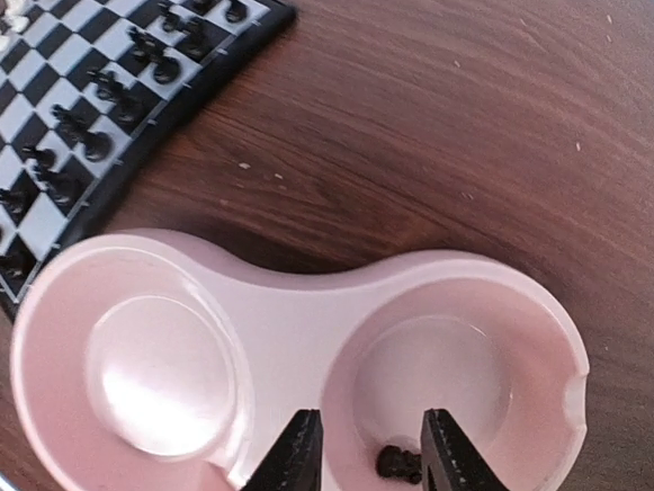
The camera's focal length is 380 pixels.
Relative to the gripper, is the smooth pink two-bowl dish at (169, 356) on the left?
yep
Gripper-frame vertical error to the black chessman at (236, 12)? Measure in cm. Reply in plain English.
For the arm to point straight at the black chessman at (236, 12), its up/down shift in gripper coordinates is 13cm up.
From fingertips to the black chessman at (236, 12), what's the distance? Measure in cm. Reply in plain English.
Distance from the claw tips to the black chessman at (236, 12) is estimated at 25cm.
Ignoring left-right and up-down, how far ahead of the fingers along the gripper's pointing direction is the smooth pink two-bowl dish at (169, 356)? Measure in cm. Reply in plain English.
Looking down the gripper's axis, the fingertips are behind the smooth pink two-bowl dish at (169, 356) by 7cm.
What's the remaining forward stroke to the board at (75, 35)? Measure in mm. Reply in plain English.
Ignoring sideways offset, the board at (75, 35) is ahead of the fingertips along the gripper's pointing direction by 187mm.
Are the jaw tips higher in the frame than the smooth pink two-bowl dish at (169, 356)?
Nope.
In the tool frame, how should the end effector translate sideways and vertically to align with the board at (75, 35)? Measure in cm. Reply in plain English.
In the tool frame, pointing the fingers straight at the board at (75, 35) calls for a shift of 23cm to the left and 14cm up.
